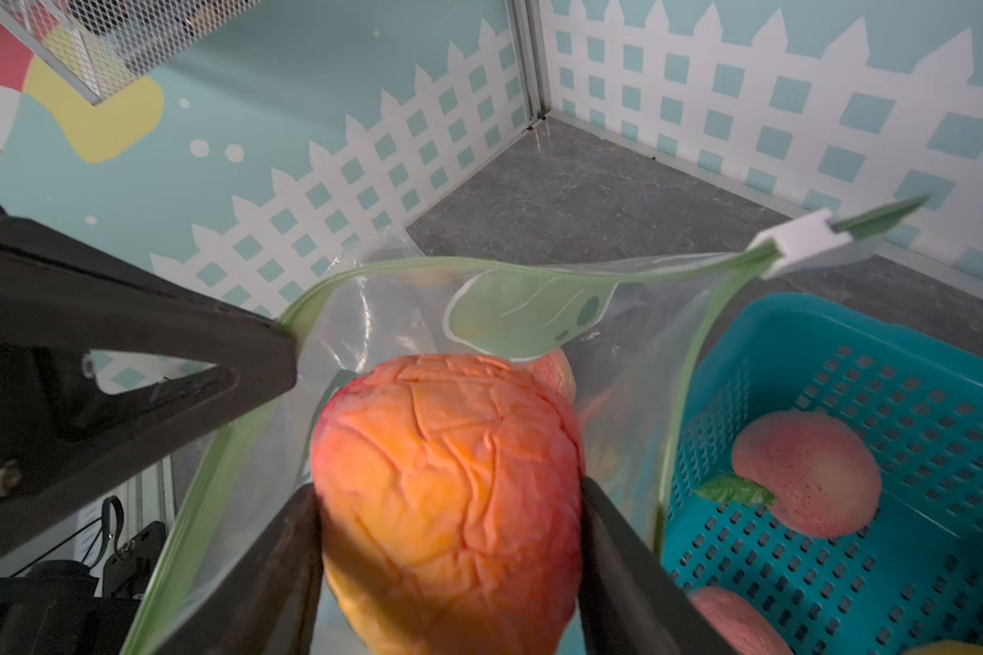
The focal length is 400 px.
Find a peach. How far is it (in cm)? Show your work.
Location: (447, 452)
Opposite edges: (321, 505), (580, 505)
Span in pixels = 580 - 321 = 259 px
Real span: about 5.3 cm
Distance from the camera = focal length * real span / span in pixels = 400 * 5.3 / 259 = 8.2 cm
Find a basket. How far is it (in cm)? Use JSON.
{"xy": [879, 591], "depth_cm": 24.7}
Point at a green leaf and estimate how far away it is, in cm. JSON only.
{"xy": [726, 488], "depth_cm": 28.2}
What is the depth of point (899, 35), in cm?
30.3
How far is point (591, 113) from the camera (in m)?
0.61
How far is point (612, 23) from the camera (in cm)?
49.5
